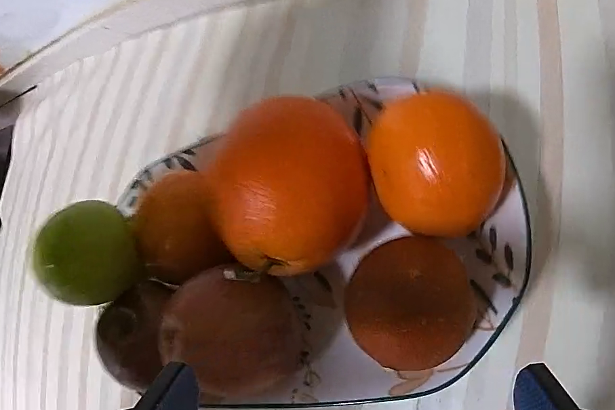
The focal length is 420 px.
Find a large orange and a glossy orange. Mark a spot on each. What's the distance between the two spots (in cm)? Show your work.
Large orange: pixel (290, 185), depth ≈ 15.8 cm
Glossy orange: pixel (436, 165), depth ≈ 15.1 cm
Offset in the image plane ≈ 5.5 cm
Depth offset = 15.8 - 15.1 = 0.7 cm
Distance = √(offset in the image plane² + depth offset²) = √(5.5² + 0.7²) = 5.5 cm
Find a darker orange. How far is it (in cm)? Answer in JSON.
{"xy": [409, 303], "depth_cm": 15.0}
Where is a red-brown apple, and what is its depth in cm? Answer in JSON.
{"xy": [232, 331], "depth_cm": 16.8}
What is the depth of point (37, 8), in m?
0.291
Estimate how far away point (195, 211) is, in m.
0.206
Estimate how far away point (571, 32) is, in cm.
20.0
